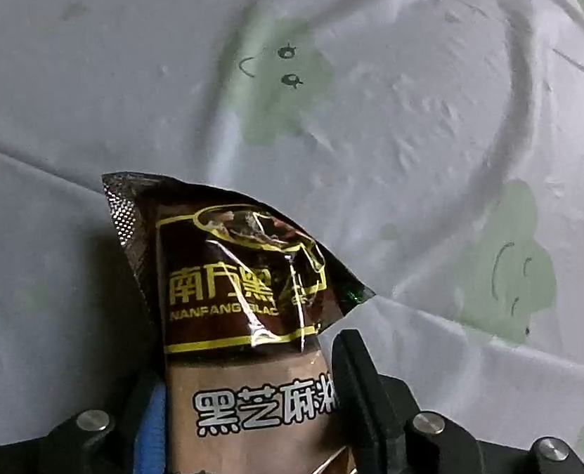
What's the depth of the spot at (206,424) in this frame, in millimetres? 86
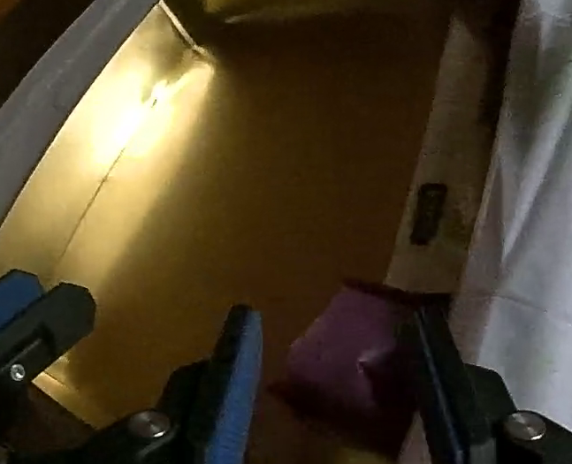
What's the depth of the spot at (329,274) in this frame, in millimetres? 238
